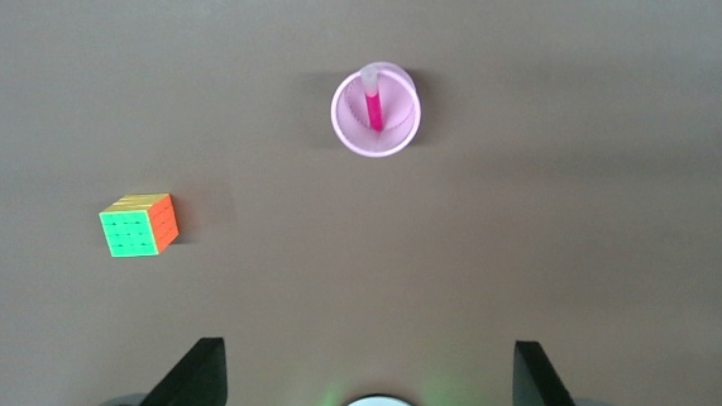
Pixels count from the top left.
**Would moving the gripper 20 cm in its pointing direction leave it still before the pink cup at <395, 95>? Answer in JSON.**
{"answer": true}

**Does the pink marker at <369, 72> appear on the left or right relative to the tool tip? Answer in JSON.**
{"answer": "left"}

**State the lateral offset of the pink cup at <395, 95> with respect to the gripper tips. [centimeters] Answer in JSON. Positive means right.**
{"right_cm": 0.3}

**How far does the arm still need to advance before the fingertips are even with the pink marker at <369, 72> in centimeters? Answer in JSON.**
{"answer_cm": 32.2}

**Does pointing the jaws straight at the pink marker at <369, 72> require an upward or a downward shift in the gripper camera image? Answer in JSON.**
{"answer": "up"}

